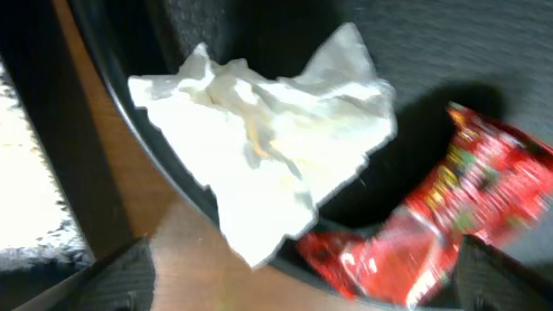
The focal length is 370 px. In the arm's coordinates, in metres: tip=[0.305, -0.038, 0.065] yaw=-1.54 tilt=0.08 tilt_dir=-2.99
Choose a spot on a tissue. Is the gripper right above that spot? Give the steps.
Tissue: at (315, 122)
Spot straight below the gripper: (307, 113)
Error right in the image ≈ 0.003 m
Error up in the image ≈ 0.014 m (measured parallel to the ground, though from here the point appears below the landing spot)
Image right, in the arm's axes = (cos(yaw), sin(yaw)) = (cos(-1.54), sin(-1.54)) = (0.031, -1.000)
Image up, in the arm's axes = (-sin(yaw), cos(yaw)) = (1.000, 0.031)
Move = error right × image right + error up × image up = 0.003 × (0.031, -1.000) + 0.014 × (1.000, 0.031) = (0.014, -0.003) m
Target = tip + move = (0.305, -0.038) + (0.014, -0.003) = (0.319, -0.041) m
Length of the move = √(0.014² + (-0.003)²) = 0.014 m
Lined up (within 0.02 m)? 0.014 < 0.02, so yes
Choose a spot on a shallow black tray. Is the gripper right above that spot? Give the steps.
Shallow black tray: at (506, 15)
Spot straight below the gripper: (307, 113)
Error right in the image ≈ 0.078 m
Error up in the image ≈ 0.044 m
Image right, in the arm's axes = (cos(yaw), sin(yaw)) = (cos(-1.54), sin(-1.54)) = (0.031, -1.000)
Image up, in the arm's axes = (-sin(yaw), cos(yaw)) = (1.000, 0.031)
Move = error right × image right + error up × image up = 0.078 × (0.031, -1.000) + 0.044 × (1.000, 0.031) = (0.046, -0.077) m
Target = tip + move = (0.305, -0.038) + (0.046, -0.077) = (0.351, -0.115) m
Length of the move = √(0.046² + (-0.077)²) = 0.090 m
Lined up (within 0.02 m)? 0.090 ≥ 0.02, so no
